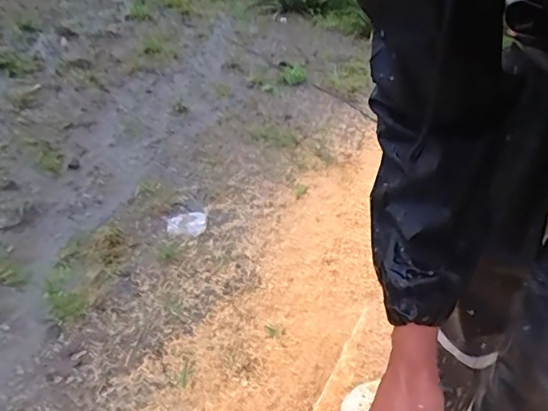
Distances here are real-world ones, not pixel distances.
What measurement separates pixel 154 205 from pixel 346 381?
3.749 feet

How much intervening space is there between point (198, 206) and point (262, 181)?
0.34 meters

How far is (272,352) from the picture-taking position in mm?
1325

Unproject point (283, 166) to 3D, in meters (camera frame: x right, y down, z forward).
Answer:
(0.046, -0.180, 2.245)

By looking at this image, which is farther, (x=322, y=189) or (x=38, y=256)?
(x=322, y=189)

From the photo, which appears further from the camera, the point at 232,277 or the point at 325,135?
the point at 325,135

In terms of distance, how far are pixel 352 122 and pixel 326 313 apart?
66.94 inches

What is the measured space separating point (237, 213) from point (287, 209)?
20.2 cm

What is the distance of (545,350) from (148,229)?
59.24 inches

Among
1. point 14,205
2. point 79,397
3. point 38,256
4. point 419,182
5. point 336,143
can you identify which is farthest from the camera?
point 336,143

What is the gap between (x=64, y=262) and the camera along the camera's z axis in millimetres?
1604

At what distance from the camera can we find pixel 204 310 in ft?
4.80

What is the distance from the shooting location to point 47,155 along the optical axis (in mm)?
2286

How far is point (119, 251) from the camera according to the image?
1.67m

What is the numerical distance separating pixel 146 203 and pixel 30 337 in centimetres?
72.2

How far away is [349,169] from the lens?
7.511 ft

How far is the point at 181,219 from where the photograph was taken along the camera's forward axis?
6.041 ft

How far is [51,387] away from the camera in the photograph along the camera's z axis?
1.22 metres

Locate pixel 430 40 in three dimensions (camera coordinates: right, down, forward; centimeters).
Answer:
(12.1, -12.8, 36.9)

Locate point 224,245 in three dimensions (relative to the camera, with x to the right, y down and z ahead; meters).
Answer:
(-0.175, 0.144, 1.733)

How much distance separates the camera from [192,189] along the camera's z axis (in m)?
2.06

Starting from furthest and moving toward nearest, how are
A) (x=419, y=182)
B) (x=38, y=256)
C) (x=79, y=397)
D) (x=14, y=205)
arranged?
(x=14, y=205)
(x=38, y=256)
(x=79, y=397)
(x=419, y=182)

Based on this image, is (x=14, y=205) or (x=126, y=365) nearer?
(x=126, y=365)
